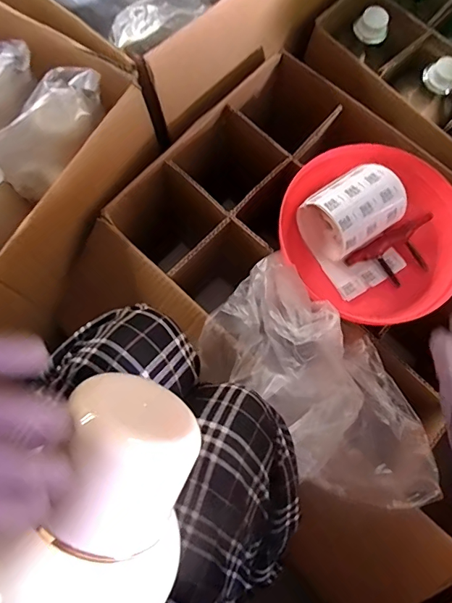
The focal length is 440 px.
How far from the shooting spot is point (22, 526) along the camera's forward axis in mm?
211

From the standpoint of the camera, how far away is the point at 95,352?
326 millimetres

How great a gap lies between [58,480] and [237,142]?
68.2 centimetres

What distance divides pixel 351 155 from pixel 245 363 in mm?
304

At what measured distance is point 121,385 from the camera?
0.842ft

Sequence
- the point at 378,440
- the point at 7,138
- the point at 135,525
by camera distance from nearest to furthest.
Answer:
the point at 135,525, the point at 378,440, the point at 7,138

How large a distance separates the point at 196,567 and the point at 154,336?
0.167 m

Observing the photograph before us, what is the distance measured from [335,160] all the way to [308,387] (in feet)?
0.959

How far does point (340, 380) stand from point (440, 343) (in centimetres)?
12.0

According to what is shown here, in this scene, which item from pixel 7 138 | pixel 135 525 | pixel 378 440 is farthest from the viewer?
pixel 7 138

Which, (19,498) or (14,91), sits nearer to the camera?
(19,498)

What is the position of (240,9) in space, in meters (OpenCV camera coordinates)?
(0.019, -0.401, 0.599)

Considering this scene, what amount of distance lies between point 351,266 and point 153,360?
1.082 feet

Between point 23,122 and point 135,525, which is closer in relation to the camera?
point 135,525

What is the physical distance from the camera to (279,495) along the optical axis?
346 mm

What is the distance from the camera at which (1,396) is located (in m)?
0.214

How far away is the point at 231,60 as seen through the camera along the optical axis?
25.55 inches

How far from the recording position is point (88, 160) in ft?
1.717

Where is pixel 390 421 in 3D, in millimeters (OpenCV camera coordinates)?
(183, 133, 483)

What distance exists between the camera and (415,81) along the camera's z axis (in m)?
0.697

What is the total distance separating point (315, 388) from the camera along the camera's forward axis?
499 mm

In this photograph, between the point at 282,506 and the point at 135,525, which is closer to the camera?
the point at 135,525

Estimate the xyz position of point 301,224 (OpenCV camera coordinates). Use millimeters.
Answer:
(95, -97, 548)
